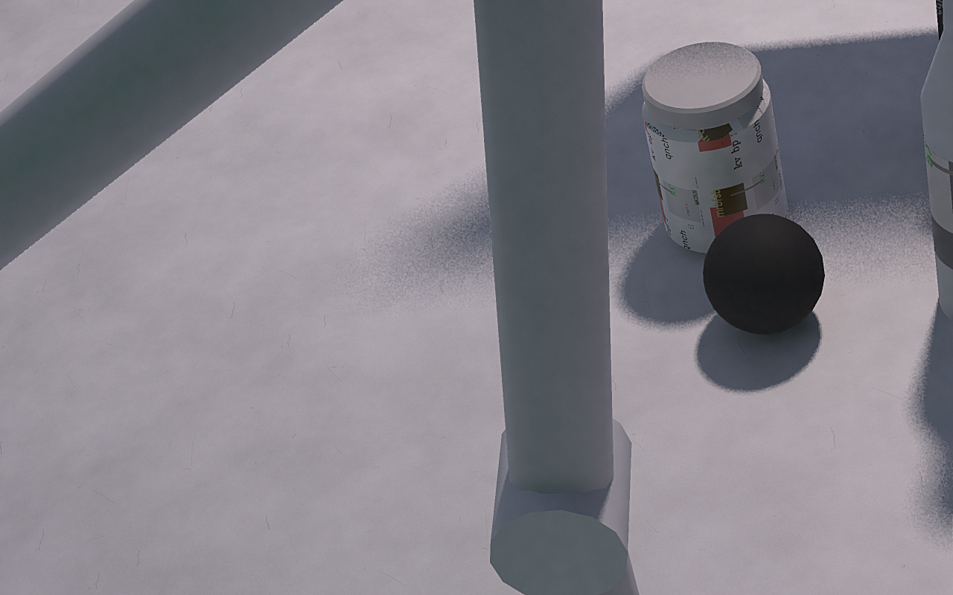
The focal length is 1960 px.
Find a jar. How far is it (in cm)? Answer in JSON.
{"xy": [711, 140], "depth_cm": 109.8}
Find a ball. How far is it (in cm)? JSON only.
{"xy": [763, 274], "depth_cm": 105.5}
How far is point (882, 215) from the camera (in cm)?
115.5
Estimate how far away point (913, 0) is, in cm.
131.2
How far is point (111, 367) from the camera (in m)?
1.21
